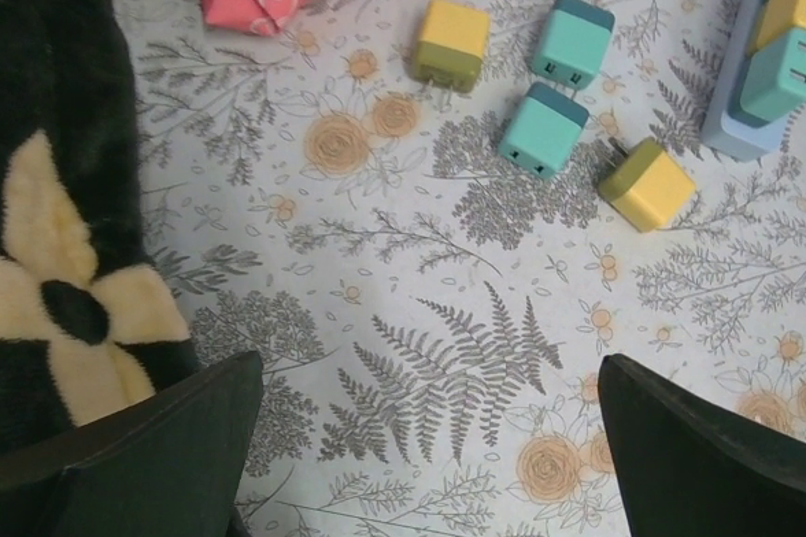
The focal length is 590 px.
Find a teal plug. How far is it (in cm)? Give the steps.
Pixel: (547, 121)
Edge pixels: (524, 167), (563, 96)
Span in pixels = sqrt((563 - 524)^2 + (167 - 96)^2) = 81 px
True span: about 4.9 cm
Depth = focal length * true span / span in pixels = 590 * 4.9 / 81 = 35.7 cm
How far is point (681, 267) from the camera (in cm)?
38.6
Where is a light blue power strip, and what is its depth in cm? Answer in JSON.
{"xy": [746, 141], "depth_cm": 37.3}
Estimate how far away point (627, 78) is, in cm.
39.8
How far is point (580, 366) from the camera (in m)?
0.368
